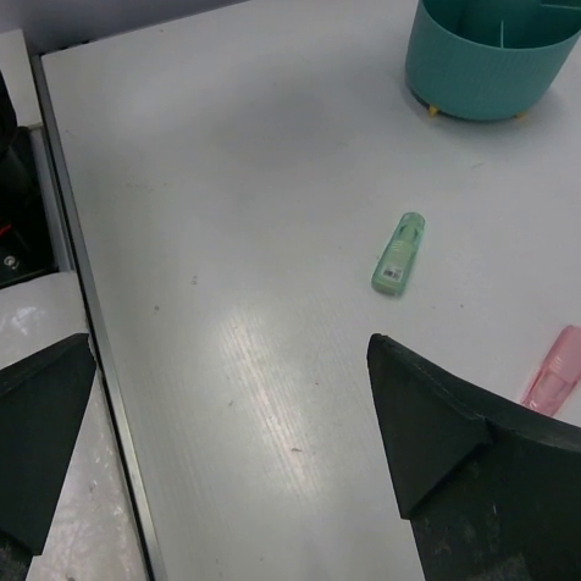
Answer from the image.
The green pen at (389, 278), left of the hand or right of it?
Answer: right
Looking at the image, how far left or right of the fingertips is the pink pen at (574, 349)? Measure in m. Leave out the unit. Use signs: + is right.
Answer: 0.249
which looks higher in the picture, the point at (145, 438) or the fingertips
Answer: the fingertips
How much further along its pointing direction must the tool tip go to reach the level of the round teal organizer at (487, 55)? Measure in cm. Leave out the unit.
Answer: 34.0
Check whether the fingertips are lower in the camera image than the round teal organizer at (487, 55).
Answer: yes
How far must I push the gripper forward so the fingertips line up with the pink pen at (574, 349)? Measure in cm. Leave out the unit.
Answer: 11.1
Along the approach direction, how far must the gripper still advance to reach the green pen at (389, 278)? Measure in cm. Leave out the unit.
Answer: 17.5
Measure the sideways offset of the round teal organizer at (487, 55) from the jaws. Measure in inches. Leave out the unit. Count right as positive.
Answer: 8.4
